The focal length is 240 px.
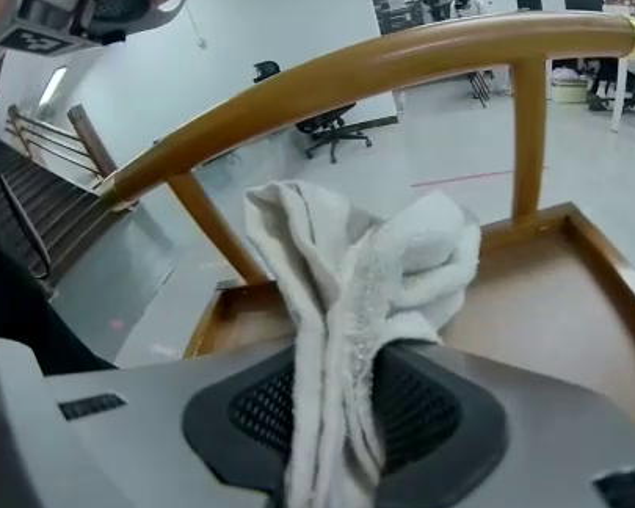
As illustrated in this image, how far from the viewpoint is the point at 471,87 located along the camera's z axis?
104.29 inches

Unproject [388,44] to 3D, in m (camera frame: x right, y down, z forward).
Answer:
(0.030, -0.095, 0.080)

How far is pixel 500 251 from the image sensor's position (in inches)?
5.07

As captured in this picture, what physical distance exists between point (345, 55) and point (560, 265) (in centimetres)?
17.3

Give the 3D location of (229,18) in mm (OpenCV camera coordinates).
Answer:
(-1100, -2545, 1842)

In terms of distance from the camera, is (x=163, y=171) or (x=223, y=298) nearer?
(x=163, y=171)

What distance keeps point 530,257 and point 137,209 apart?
10.775 ft

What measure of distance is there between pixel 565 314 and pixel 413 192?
136.4 centimetres

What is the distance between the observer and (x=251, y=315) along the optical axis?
7.48 inches

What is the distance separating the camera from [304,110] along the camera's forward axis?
10.4 cm

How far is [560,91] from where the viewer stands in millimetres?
1390

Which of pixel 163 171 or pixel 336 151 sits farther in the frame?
pixel 336 151

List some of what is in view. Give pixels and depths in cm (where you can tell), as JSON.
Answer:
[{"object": "cloth", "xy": [370, 275]}, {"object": "curved rail", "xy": [370, 74], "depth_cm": 8.8}]

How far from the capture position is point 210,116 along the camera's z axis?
0.12 metres

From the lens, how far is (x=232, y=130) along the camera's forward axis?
0.12m

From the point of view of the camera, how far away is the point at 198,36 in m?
2.00

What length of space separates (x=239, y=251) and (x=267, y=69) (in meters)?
2.36

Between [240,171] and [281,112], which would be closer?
[281,112]
